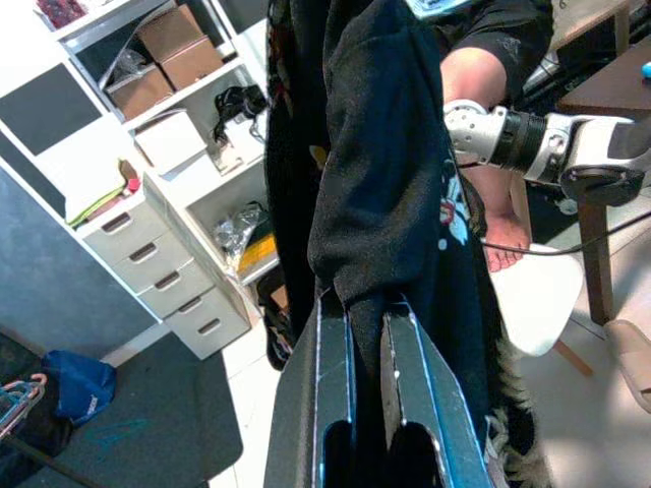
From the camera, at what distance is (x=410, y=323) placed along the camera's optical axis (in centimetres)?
8.2

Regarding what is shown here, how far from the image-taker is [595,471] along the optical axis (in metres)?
0.909

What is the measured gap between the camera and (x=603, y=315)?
1.131m

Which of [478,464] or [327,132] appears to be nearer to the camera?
[478,464]

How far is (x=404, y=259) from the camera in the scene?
0.094m

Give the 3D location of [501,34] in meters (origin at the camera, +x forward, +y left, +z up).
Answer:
(0.814, -0.350, 0.416)

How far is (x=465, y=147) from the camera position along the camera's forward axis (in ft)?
1.310

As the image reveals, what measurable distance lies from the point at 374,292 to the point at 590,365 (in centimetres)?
124.8

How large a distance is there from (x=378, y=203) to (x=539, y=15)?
3.102 ft

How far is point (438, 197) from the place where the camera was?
0.352 feet

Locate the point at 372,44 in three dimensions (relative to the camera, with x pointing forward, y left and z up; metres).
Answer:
(0.103, -0.012, 0.050)

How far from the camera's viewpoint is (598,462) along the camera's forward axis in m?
0.919

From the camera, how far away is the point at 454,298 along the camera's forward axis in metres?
0.107

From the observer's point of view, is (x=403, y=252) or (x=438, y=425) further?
(x=403, y=252)

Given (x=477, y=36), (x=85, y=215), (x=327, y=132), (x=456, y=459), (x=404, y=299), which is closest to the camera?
(x=456, y=459)

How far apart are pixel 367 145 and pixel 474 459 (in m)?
0.069

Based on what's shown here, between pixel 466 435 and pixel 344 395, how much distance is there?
0.066 ft

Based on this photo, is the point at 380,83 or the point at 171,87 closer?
the point at 380,83

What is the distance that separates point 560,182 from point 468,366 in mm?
343

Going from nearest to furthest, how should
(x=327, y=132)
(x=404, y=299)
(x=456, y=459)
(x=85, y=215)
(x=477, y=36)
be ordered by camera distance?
(x=456, y=459) → (x=404, y=299) → (x=327, y=132) → (x=477, y=36) → (x=85, y=215)

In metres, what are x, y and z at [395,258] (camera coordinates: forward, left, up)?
(0.093, -0.015, -0.004)

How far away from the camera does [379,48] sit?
10.4cm
